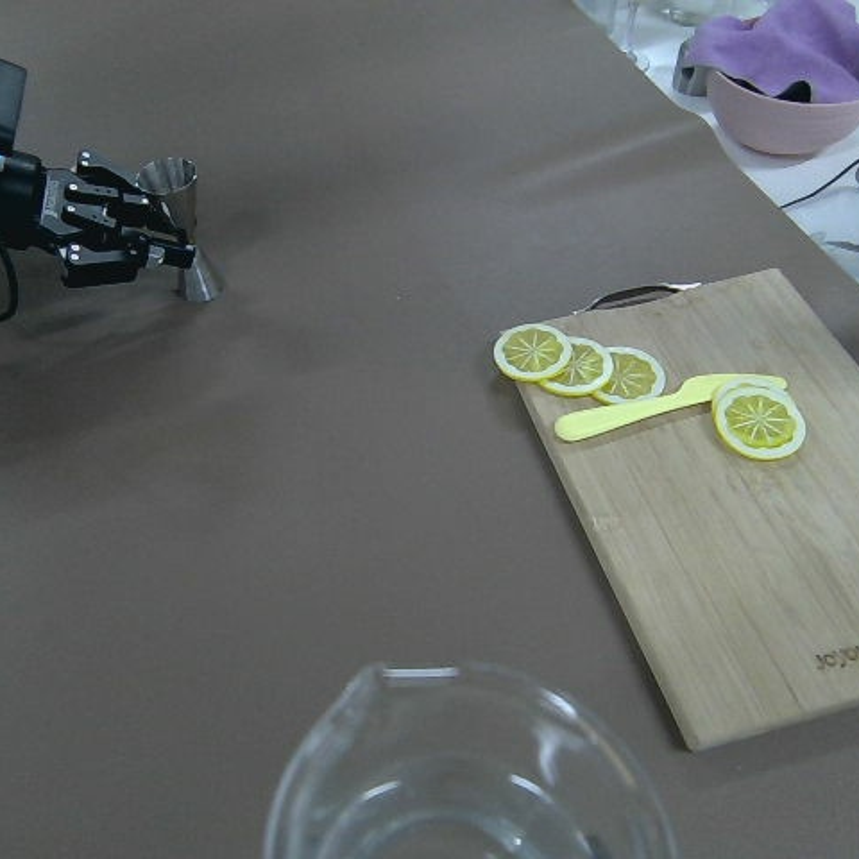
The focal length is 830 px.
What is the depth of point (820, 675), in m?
0.468
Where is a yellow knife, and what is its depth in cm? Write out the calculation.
Position in the image: (580, 425)
Opposite edges: (556, 429), (764, 375)
Size in pixels = sqrt((764 - 556)**2 + (429 - 375)**2) = 215 px
Actual size ~ 15.8 cm
Distance from the camera = focal length * actual size / size in pixels = 830 * 15.8 / 215 = 61.0 cm
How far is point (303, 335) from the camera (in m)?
0.687
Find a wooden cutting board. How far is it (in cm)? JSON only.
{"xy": [775, 586], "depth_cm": 50.4}
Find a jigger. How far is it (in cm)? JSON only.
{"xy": [167, 178], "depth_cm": 66.7}
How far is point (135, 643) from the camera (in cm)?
52.7
